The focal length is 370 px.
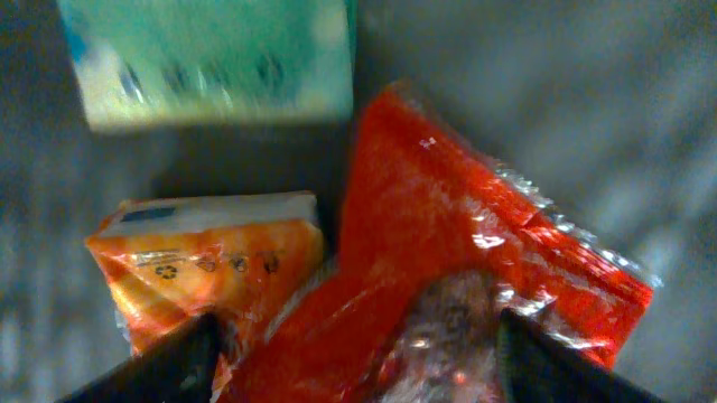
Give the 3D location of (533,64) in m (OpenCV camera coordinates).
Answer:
(0.045, -0.036, 0.094)

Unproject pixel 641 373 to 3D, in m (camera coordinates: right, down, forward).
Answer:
(0.098, 0.059, 0.125)

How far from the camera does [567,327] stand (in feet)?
0.350

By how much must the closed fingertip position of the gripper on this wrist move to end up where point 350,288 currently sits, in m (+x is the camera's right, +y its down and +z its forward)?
(-0.002, -0.011, 0.003)

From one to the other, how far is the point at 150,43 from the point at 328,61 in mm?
33

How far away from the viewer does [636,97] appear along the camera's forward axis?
0.098m

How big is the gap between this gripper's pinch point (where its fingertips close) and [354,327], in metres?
0.002

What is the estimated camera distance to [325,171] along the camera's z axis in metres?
0.101

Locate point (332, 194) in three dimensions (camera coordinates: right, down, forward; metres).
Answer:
(-0.008, -0.002, 0.103)

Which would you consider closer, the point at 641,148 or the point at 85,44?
the point at 85,44

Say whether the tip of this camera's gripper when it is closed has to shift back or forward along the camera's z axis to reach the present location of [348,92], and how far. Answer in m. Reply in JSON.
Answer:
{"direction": "back", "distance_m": 0.019}

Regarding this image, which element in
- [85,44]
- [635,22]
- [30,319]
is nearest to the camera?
[85,44]

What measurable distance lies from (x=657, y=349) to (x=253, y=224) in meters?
0.139

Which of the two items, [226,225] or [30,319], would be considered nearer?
[226,225]

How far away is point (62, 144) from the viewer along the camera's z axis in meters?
0.097

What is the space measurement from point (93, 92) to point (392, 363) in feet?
0.302

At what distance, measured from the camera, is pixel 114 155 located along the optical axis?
9.8cm

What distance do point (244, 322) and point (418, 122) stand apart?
0.066 metres

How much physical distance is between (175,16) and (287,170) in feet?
0.150

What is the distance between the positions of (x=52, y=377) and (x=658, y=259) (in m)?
0.201

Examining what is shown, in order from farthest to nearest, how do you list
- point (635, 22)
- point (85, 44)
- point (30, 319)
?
point (30, 319) → point (635, 22) → point (85, 44)

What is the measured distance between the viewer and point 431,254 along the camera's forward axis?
100 mm

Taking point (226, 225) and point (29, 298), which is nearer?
point (226, 225)

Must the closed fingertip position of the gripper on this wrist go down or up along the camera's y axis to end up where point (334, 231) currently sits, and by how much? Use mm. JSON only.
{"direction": "up", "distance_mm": 25}

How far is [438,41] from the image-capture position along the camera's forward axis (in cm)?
9.2

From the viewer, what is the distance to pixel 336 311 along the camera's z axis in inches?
3.81

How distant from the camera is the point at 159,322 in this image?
87 millimetres
